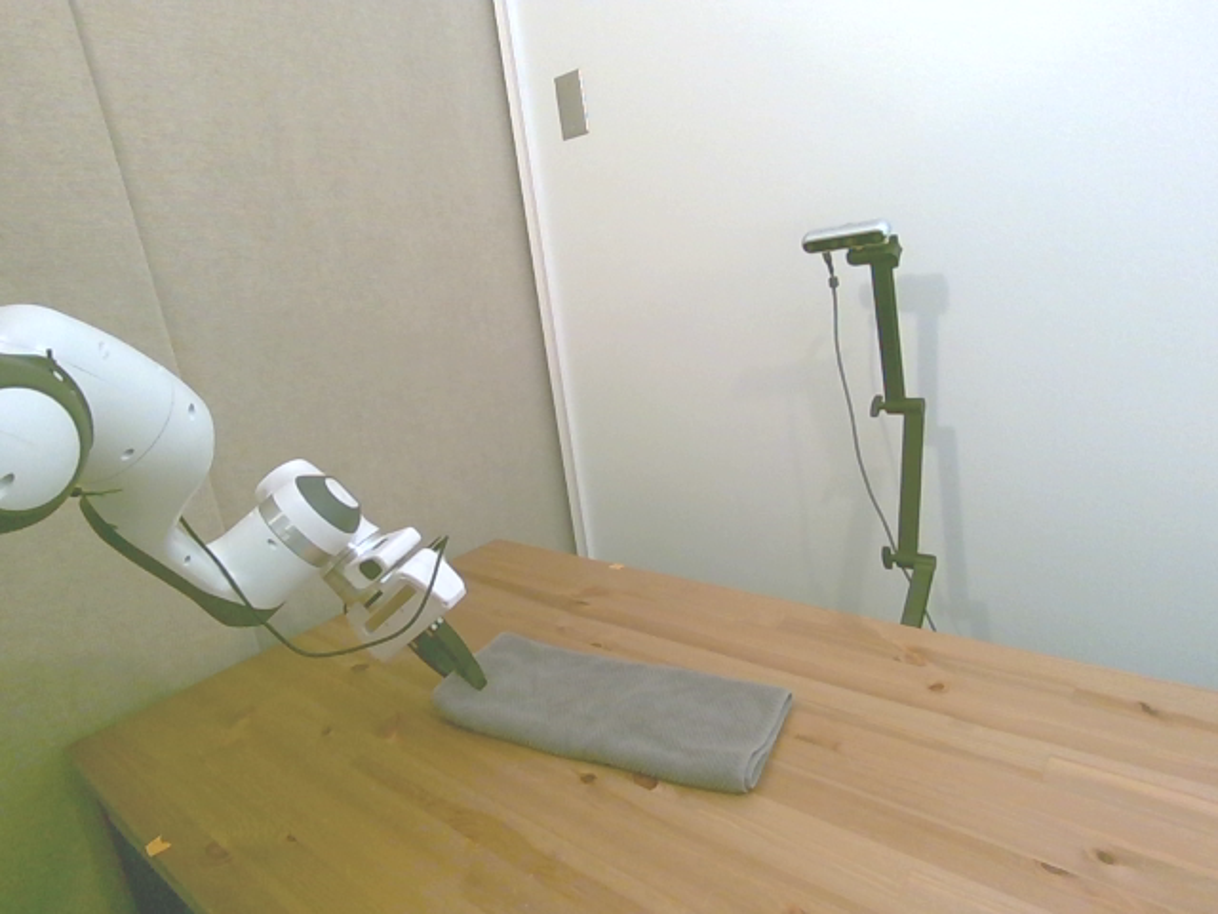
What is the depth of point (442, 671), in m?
0.918
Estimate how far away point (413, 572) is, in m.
0.836
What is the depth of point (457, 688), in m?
0.919
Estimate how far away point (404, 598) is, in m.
0.876
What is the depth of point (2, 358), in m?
0.427
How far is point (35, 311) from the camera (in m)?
0.513
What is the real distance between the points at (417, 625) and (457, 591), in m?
0.076
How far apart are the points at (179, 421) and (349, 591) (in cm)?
33.8
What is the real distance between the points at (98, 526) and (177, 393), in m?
0.139
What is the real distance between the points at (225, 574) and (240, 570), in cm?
1.4
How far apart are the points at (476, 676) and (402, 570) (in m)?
0.166
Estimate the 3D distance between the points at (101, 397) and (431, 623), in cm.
45.1
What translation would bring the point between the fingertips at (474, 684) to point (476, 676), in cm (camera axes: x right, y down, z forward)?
0.6, -1.5, -2.0
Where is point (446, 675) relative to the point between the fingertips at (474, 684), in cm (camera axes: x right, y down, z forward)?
-3.5, -1.2, 0.0
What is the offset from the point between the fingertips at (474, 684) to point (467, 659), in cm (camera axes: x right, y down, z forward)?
-0.5, -3.6, -2.1
